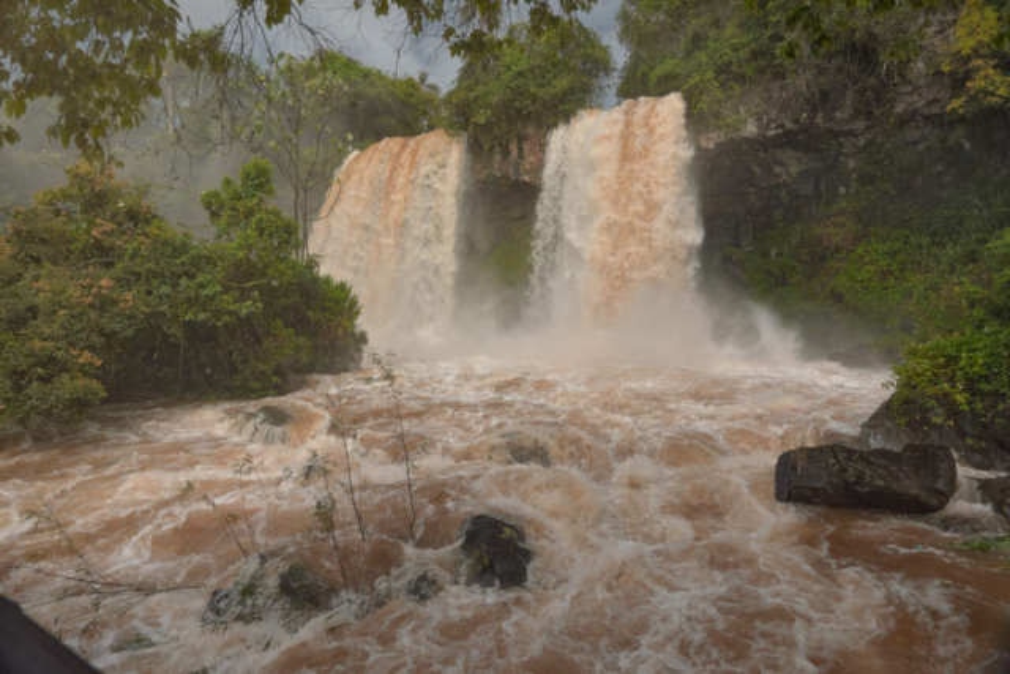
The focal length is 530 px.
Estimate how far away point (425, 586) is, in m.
4.375
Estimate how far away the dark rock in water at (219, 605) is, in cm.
408.6
